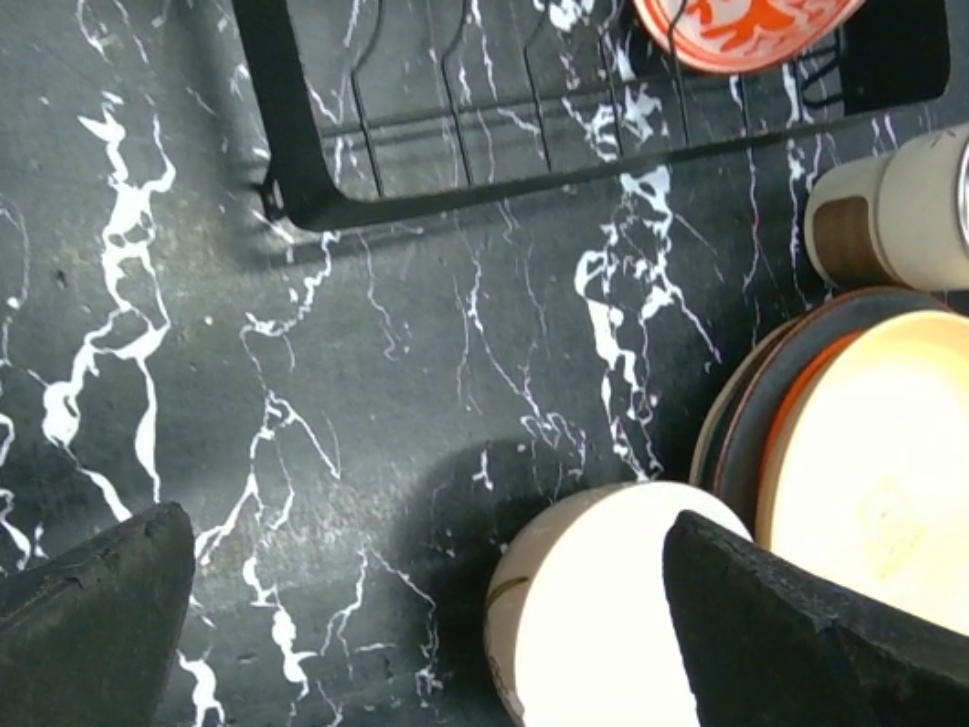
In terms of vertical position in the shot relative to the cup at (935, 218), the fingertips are further down.
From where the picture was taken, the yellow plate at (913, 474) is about 14.9 inches away.
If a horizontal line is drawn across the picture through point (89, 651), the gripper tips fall above it.
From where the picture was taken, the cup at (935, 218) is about 12.9 inches away.
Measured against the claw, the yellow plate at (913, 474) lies right.
